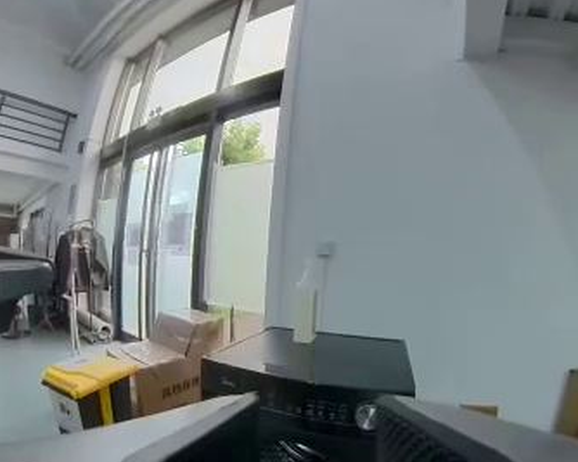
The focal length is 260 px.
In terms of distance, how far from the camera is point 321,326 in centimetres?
149.1

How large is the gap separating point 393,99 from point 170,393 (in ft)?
7.83

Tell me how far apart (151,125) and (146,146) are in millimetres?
293

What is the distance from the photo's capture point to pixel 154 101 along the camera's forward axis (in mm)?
3417

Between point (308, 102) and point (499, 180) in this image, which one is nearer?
point (499, 180)

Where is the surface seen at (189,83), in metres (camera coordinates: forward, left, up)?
(3.057, 1.235, 1.824)

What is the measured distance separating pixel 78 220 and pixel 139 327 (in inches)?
83.92

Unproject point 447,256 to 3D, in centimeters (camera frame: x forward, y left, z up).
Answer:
(121.2, -81.7, -11.6)

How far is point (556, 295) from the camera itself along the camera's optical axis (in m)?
0.90

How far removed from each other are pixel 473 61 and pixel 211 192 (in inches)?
90.19

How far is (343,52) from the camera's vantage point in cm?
169.0

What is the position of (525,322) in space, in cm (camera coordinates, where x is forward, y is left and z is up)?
(95.8, -118.2, -42.5)

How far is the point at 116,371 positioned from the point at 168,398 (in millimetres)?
530

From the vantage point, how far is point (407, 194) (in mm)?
1361

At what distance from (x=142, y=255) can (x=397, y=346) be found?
3.02 metres

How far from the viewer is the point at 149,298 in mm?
2829

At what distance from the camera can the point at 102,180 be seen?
12.780 ft

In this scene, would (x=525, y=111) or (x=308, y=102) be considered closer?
(x=525, y=111)

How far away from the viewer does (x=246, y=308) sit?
2094mm

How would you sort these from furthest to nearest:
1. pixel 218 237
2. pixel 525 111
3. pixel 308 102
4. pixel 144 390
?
pixel 218 237 > pixel 308 102 > pixel 144 390 > pixel 525 111

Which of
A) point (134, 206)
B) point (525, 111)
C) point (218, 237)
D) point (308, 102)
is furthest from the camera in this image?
point (134, 206)

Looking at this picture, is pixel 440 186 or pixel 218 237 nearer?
pixel 440 186

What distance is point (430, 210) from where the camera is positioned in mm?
1290
